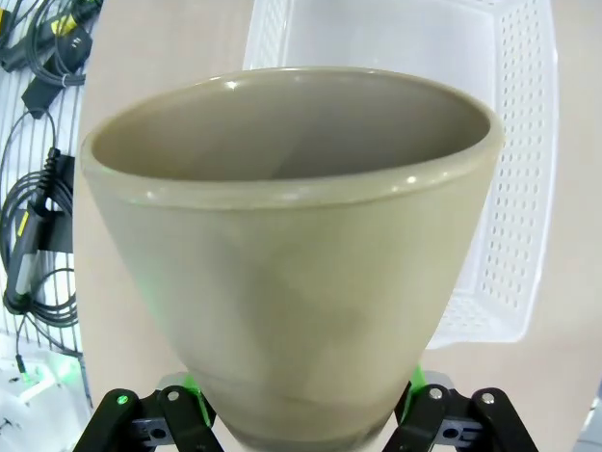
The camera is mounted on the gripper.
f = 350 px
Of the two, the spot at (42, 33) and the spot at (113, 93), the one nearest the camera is the spot at (113, 93).
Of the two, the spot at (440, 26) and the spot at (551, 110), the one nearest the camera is the spot at (551, 110).
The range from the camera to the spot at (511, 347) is 10.9 inches.
